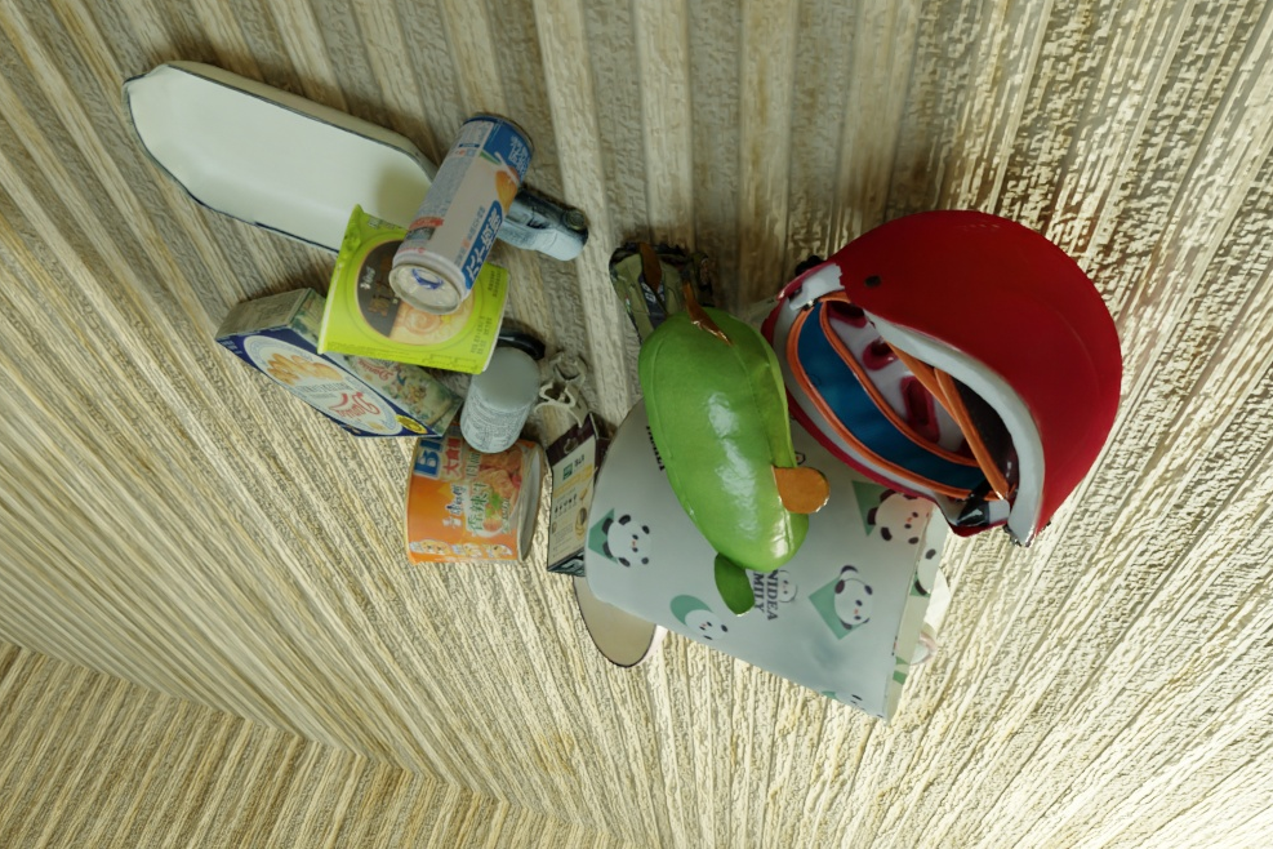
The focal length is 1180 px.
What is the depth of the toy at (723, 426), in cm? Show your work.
Endpoints: (682, 280), (795, 554)
Physical span ≈ 19.6 cm
Span in the image = sqrt((795 - 682)^2 + (554 - 280)^2) = 296 px
Distance = focal length * physical span / span in the image = 1180 * 19.6 / 296 = 78.1 cm
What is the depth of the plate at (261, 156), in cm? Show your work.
Endpoints: (123, 92), (422, 201)
Physical span ≈ 23.6 cm
Span in the image = sqrt((422 - 123)^2 + (201 - 92)^2) = 318 px
Distance = focal length * physical span / span in the image = 1180 * 23.6 / 318 = 87.6 cm
